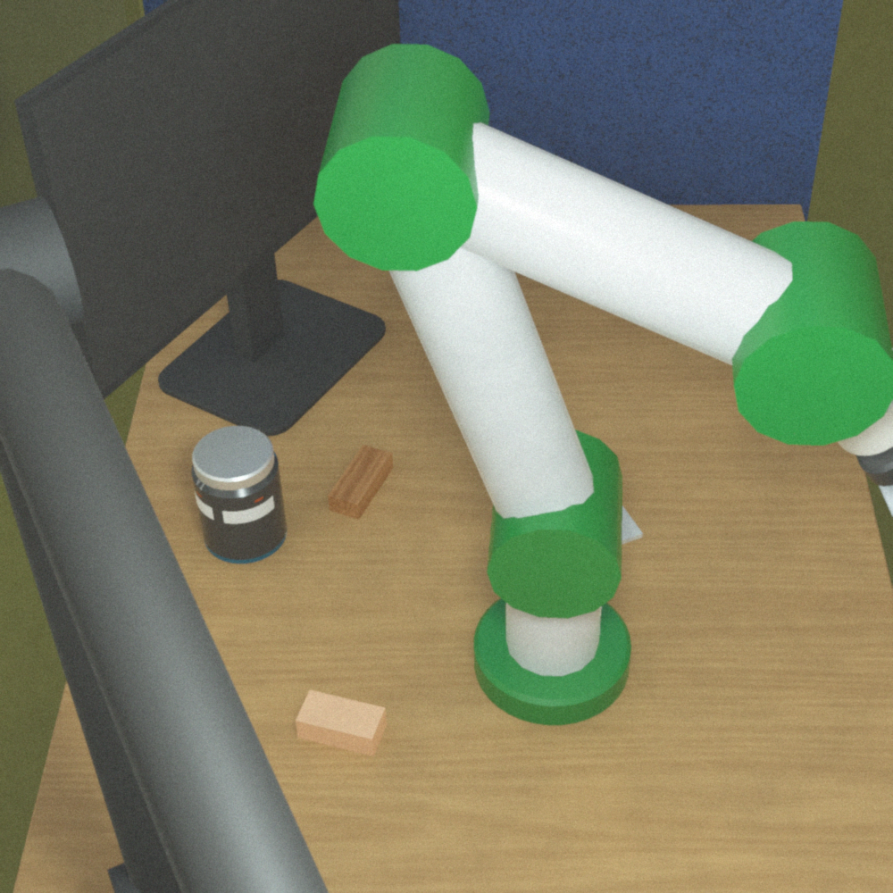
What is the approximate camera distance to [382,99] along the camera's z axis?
100.4 centimetres

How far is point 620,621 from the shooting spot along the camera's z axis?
54.81 inches

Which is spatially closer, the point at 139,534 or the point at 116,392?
the point at 139,534

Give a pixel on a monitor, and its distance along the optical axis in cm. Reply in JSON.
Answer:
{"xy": [205, 196], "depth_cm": 149.9}

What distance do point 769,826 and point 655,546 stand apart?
31.7 cm

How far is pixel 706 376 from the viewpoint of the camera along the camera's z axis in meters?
1.68

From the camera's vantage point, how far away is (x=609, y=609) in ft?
4.60

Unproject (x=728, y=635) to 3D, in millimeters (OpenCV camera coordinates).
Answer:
(255, 171, 1423)

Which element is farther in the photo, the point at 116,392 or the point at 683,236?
the point at 116,392

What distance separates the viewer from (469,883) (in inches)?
49.03

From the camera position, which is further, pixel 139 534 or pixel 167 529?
pixel 167 529

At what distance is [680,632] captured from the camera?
1.43 meters

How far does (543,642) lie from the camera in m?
1.32

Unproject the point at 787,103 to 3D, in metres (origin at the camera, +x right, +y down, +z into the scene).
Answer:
(0.392, -0.395, 1.811)

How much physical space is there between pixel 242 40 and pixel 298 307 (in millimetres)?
378

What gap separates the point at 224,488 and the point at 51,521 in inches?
27.71

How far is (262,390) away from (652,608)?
1.599 feet

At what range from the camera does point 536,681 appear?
4.414 ft
